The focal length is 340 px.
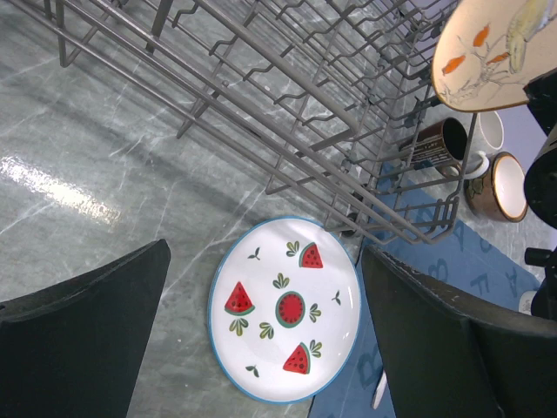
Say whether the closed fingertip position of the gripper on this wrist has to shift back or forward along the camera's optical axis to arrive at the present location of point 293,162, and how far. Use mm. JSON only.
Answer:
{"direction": "forward", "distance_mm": 130}

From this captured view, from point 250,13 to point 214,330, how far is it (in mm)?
384

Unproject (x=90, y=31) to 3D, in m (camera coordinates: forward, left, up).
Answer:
(0.313, 0.173, 0.167)

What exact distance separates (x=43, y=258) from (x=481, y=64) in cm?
48.2

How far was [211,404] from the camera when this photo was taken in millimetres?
345

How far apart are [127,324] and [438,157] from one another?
1.614 ft

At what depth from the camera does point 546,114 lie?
0.787ft

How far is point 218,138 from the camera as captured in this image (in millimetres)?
361

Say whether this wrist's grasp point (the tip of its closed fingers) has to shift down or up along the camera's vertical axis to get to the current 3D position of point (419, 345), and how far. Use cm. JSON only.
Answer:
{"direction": "down", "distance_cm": 1.7}

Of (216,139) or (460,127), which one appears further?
(460,127)

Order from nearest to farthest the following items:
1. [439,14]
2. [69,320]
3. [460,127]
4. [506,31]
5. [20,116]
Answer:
1. [69,320]
2. [20,116]
3. [506,31]
4. [460,127]
5. [439,14]

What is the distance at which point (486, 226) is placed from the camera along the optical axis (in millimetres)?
667

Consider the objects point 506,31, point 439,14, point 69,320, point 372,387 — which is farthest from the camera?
point 439,14

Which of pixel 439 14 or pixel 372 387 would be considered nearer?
pixel 372 387

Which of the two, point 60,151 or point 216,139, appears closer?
point 60,151

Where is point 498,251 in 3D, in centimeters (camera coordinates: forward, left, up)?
(67.4, -44.1, -8.0)

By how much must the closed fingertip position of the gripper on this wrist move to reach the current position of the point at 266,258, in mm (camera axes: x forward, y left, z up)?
(243, 6, -36)

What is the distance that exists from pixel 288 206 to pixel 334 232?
0.253ft

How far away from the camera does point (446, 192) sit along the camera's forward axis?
612 millimetres

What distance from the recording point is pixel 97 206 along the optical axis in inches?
12.43

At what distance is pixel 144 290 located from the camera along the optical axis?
0.125 m

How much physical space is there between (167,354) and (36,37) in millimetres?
321

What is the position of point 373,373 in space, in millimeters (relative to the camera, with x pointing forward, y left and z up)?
(456, -130, -218)

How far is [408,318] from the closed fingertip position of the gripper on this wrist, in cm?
7.0

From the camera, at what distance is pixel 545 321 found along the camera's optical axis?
0.074 metres

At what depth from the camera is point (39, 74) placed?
12.03 inches

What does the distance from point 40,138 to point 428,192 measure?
1.804ft
